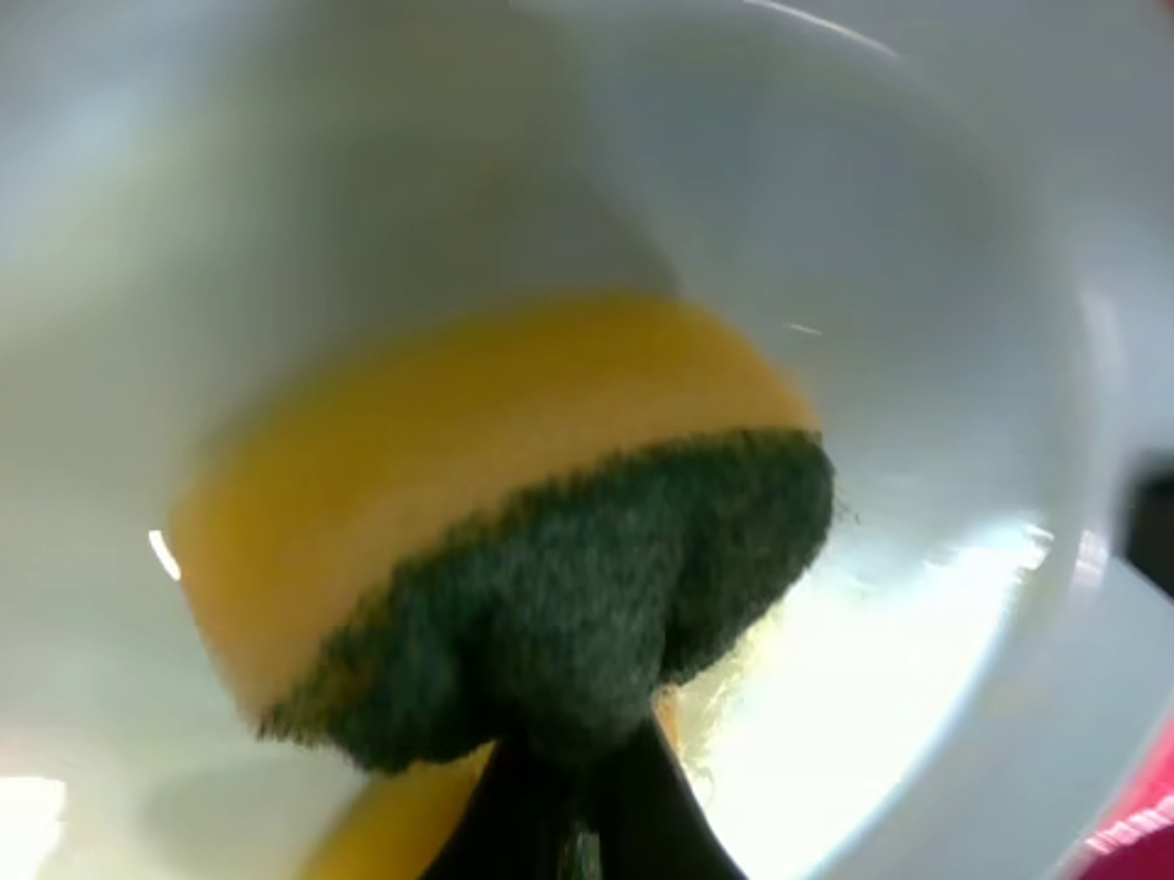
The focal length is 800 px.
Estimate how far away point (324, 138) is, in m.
0.07
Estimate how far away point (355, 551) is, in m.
0.08
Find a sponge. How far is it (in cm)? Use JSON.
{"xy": [502, 526], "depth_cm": 7.7}
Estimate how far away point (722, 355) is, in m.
0.09
